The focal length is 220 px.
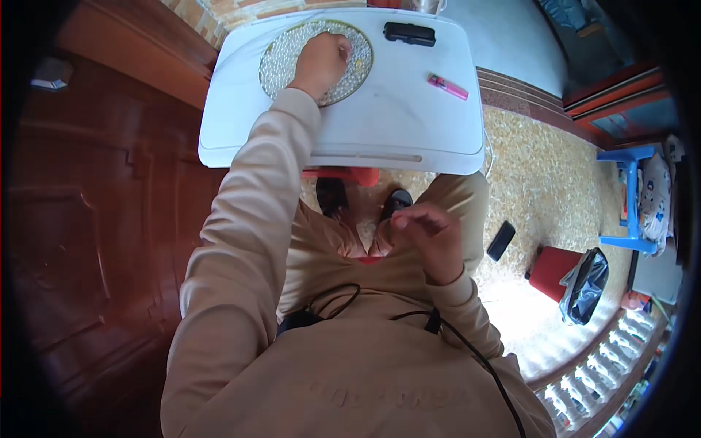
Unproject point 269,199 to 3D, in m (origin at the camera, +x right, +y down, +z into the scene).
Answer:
(-0.089, -0.016, 0.238)

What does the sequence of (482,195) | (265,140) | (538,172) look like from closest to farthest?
(265,140) < (482,195) < (538,172)

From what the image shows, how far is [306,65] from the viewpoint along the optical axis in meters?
0.265

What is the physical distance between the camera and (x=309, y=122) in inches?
10.96

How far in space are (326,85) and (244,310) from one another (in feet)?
0.964

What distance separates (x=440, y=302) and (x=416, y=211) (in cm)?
13.7

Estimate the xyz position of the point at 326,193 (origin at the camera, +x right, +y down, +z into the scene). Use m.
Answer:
(-0.086, -0.073, 0.816)

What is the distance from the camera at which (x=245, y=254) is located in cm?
21.3

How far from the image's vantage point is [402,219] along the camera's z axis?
0.903ft

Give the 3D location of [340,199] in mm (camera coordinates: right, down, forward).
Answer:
(-35, -54, 838)

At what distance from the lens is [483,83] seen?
79.0cm

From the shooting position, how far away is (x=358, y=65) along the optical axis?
36.3cm

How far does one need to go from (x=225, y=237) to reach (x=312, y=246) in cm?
28.6

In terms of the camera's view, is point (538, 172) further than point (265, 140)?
Yes

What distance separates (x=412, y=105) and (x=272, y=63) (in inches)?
11.57

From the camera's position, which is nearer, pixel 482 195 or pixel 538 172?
pixel 482 195

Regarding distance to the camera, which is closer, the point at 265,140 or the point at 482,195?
the point at 265,140

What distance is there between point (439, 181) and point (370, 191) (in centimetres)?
39.4

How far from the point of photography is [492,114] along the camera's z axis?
0.798m

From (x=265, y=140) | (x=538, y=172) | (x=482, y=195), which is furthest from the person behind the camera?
(x=538, y=172)

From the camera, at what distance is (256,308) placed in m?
0.193

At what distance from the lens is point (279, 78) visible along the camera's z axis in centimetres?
36.3

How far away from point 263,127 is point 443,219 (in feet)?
0.841
